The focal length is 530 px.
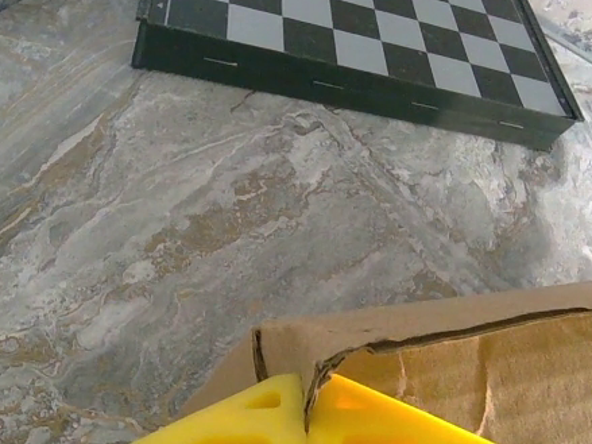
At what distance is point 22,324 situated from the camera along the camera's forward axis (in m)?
0.253

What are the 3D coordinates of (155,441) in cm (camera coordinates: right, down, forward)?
(-1.8, 2.8, 6.9)

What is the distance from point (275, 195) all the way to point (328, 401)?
26.7 cm

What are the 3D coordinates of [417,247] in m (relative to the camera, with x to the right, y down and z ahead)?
(0.081, 0.017, 0.357)

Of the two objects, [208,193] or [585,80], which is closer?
[208,193]

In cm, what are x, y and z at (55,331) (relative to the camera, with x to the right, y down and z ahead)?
(-11.6, 5.3, 25.6)

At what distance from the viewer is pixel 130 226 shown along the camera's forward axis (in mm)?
299

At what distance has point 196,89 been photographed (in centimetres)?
37.1

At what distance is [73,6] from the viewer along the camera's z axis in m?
0.377

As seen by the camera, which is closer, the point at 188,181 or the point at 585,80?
the point at 188,181

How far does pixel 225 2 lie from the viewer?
37.0 cm

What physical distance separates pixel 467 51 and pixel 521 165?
104 millimetres

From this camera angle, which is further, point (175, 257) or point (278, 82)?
point (278, 82)

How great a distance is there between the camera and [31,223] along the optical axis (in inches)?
11.06

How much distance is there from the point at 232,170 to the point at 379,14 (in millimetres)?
190

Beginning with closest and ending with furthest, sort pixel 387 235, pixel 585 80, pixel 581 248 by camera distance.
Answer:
pixel 387 235 < pixel 581 248 < pixel 585 80

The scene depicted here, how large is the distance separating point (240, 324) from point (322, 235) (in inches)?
3.26

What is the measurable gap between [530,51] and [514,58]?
27mm

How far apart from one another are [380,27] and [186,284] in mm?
256

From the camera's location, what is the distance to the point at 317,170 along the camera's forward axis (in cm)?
36.6

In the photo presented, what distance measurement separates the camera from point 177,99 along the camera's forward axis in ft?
1.183

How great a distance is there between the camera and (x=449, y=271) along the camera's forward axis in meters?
0.354

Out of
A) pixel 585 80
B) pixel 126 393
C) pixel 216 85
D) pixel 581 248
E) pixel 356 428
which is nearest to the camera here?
pixel 356 428
